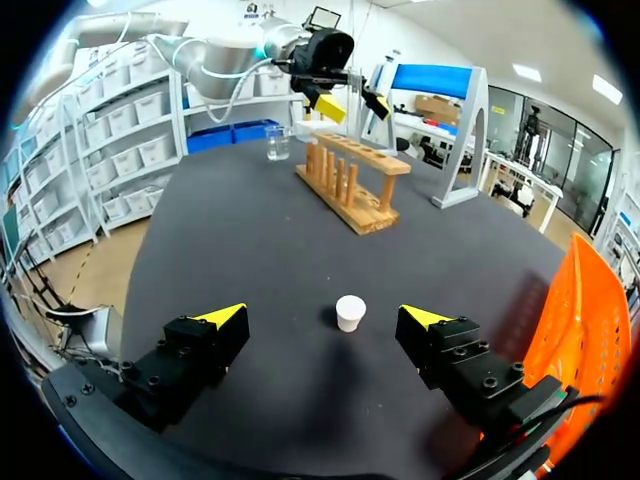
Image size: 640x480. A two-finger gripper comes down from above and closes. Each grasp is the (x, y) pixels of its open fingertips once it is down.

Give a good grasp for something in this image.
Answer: [[321, 314], [373, 325]]

